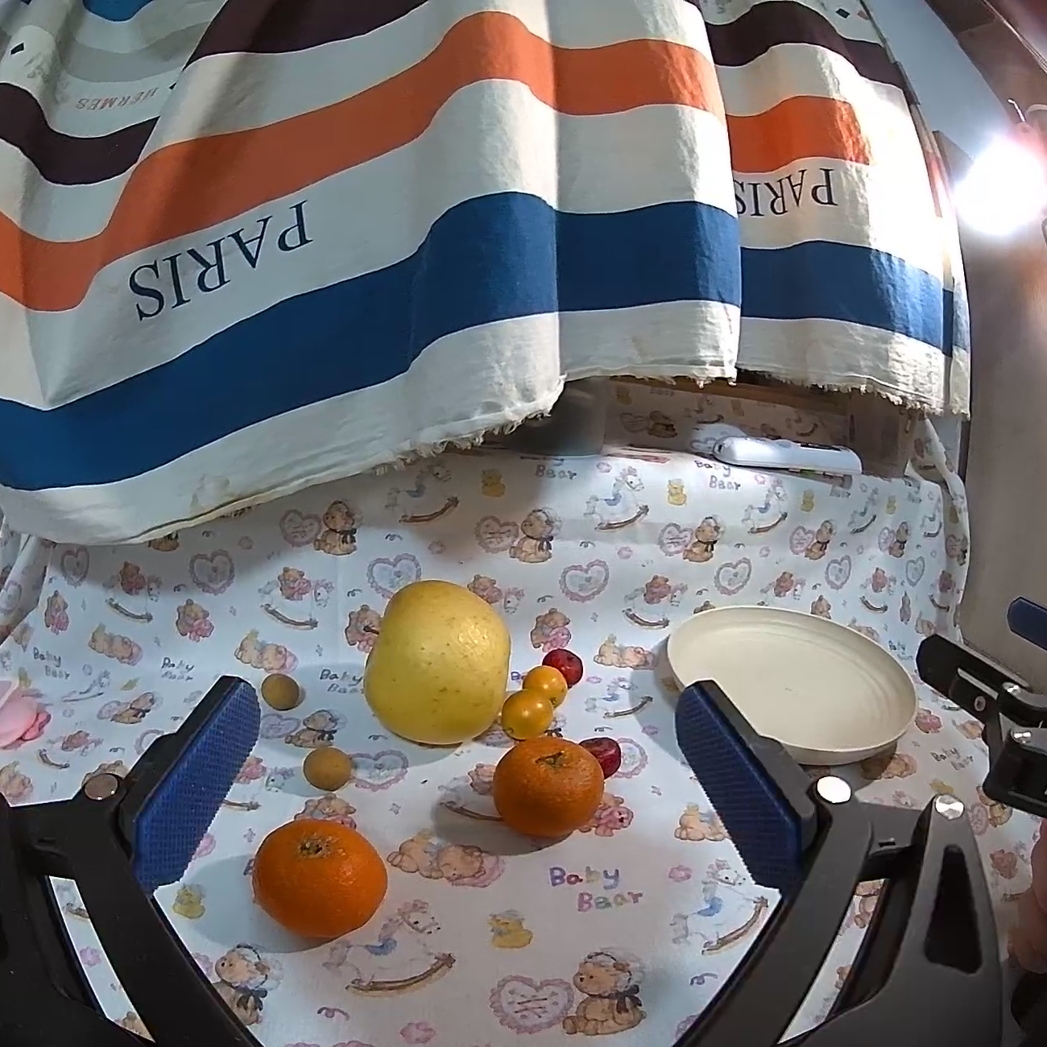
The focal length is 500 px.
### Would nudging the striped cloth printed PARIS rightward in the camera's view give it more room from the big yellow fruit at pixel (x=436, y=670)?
no

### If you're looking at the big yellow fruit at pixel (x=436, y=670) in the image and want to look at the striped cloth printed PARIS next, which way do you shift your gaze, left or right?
left

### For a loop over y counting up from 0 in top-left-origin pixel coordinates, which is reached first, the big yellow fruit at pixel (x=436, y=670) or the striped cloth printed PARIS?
the striped cloth printed PARIS

